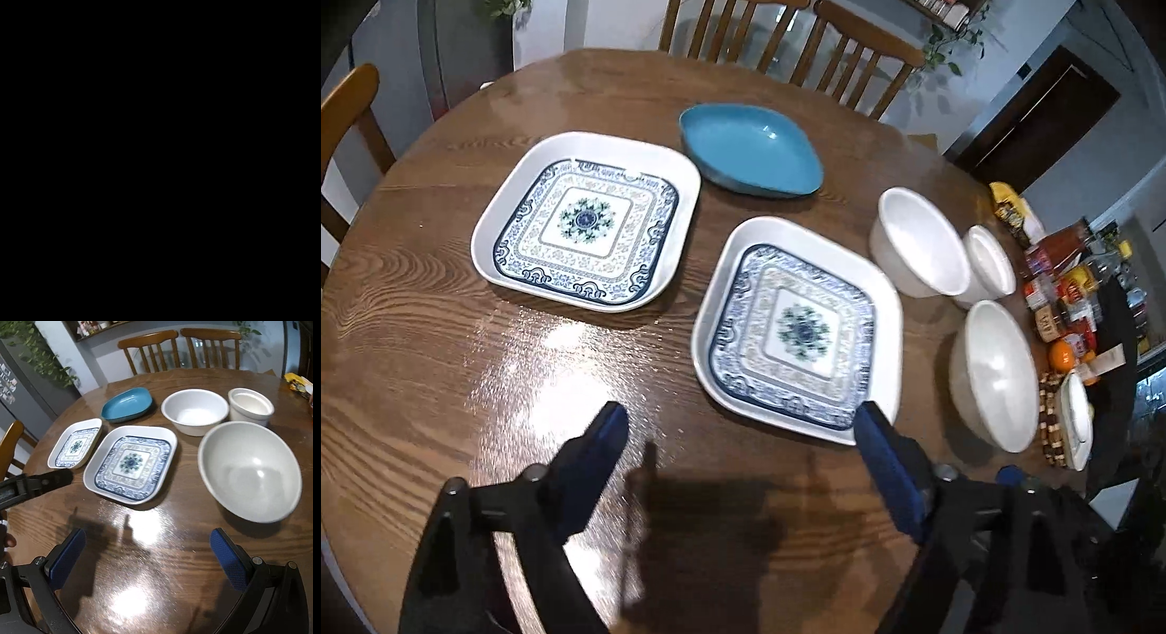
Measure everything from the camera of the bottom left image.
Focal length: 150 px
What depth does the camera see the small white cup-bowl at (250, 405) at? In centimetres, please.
That's 21.8 cm.
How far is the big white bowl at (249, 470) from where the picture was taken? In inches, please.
It's 7.5 in away.
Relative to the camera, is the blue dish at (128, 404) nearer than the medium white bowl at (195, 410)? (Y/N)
N.
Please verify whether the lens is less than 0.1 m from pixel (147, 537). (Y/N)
N.
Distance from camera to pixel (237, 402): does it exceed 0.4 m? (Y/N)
N.
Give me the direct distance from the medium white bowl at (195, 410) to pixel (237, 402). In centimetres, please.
It's about 8.9 cm.
